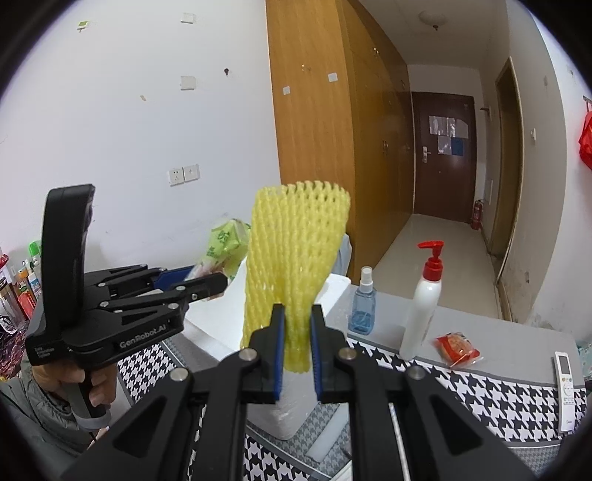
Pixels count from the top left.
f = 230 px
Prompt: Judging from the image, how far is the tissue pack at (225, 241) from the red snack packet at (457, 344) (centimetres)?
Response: In the real scene, the tissue pack at (225, 241) and the red snack packet at (457, 344) are separated by 38.6 centimetres, point to point.

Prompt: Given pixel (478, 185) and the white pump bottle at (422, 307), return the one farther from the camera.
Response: Of pixel (478, 185) and the white pump bottle at (422, 307), the more distant from the viewpoint is pixel (478, 185).

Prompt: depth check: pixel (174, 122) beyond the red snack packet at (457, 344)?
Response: Yes.

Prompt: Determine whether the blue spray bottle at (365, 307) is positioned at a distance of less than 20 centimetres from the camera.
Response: No.

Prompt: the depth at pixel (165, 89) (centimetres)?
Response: The z-distance from the camera to pixel (165, 89) is 78.7 centimetres.

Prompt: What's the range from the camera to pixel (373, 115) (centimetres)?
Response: Measured from the camera, pixel (373, 115) is 140.2 centimetres away.

